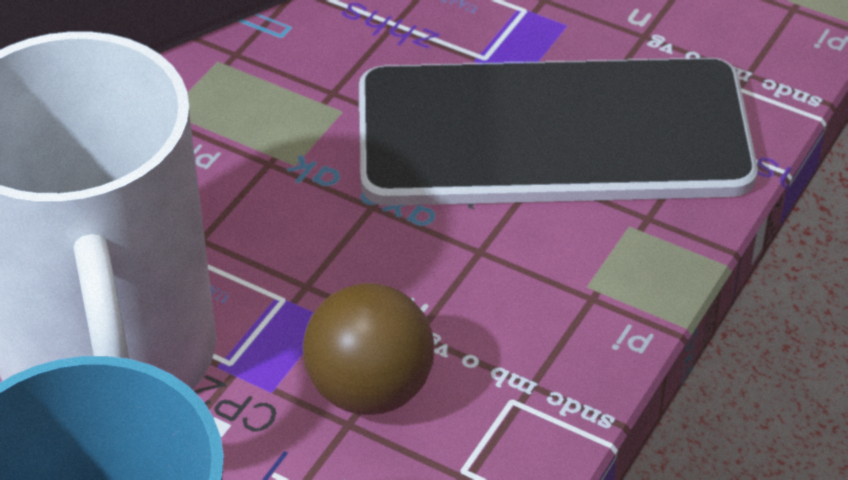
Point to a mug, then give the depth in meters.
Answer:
(107, 232), 0.592 meters

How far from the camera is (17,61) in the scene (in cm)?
62.6

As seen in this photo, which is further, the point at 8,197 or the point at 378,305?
the point at 378,305

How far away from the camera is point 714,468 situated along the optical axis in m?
1.330

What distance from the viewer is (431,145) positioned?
2.411 feet

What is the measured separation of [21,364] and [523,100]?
0.720ft

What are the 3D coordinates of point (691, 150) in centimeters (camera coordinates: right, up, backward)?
(9.8, 3.3, -73.3)

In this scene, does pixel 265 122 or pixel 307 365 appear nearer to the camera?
pixel 307 365

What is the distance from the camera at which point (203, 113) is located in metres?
0.759

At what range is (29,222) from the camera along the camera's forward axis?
0.586 meters

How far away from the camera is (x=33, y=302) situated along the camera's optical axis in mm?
613

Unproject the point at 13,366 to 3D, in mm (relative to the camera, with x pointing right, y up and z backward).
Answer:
(-133, -41, -647)

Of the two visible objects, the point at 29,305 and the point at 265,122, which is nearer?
the point at 29,305

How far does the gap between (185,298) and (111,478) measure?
90mm

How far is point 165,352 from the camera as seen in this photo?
25.29 inches

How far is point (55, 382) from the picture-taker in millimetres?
534

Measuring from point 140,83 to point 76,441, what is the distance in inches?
5.26

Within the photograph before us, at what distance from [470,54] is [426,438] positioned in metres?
0.189
